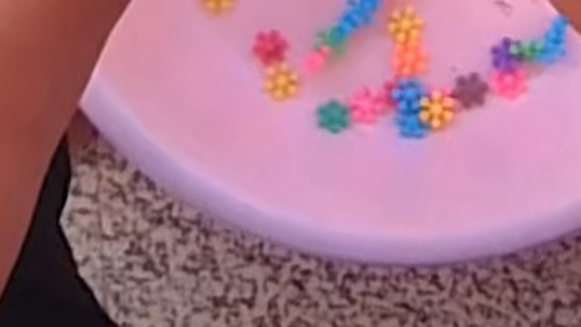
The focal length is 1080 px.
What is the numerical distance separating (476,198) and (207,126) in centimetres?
21.1

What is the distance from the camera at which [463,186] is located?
32.17 inches

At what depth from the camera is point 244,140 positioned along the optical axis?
2.684ft

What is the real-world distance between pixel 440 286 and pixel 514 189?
9.5cm

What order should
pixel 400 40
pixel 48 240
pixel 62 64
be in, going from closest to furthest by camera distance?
1. pixel 62 64
2. pixel 48 240
3. pixel 400 40

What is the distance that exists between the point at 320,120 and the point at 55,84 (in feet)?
1.589

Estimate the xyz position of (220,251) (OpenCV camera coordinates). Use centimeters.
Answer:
(-5.4, 6.8, 84.6)

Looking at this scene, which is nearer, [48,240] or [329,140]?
[48,240]

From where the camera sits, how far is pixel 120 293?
2.809ft

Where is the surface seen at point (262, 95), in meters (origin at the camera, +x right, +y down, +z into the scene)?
(-0.021, -0.051, 0.811)

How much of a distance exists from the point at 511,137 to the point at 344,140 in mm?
126

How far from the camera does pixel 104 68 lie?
788 mm

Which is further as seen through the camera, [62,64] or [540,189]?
[540,189]

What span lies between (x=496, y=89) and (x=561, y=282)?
0.520 feet

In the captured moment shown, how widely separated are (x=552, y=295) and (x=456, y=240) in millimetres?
87

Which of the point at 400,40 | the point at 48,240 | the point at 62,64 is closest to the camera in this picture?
the point at 62,64

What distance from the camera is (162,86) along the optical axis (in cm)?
80.7

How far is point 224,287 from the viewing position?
0.852 metres

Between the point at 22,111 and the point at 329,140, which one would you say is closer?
the point at 22,111

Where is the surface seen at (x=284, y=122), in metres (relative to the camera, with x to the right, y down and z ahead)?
(-0.005, -0.031, 0.811)

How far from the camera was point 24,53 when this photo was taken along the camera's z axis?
315 mm

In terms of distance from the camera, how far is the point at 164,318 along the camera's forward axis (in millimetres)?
858

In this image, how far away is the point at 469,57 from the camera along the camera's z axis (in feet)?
2.618
